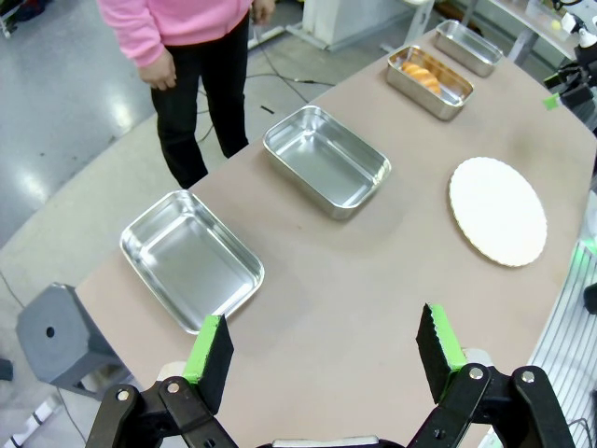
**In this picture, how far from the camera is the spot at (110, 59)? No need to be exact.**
around 193 centimetres

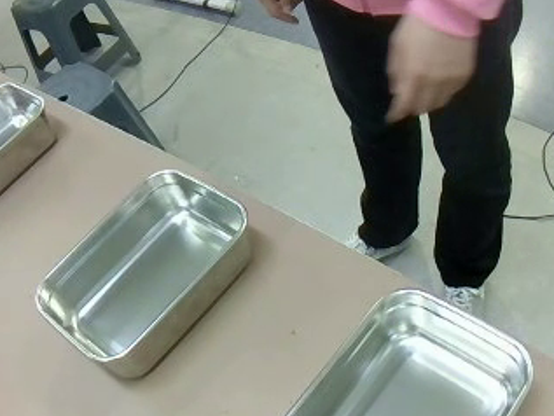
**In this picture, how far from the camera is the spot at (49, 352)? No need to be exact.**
around 55 centimetres

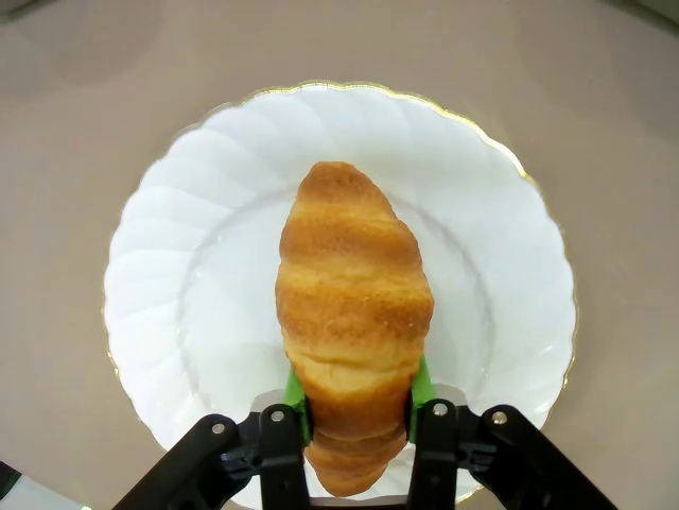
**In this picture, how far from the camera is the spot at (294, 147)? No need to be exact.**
around 14 centimetres

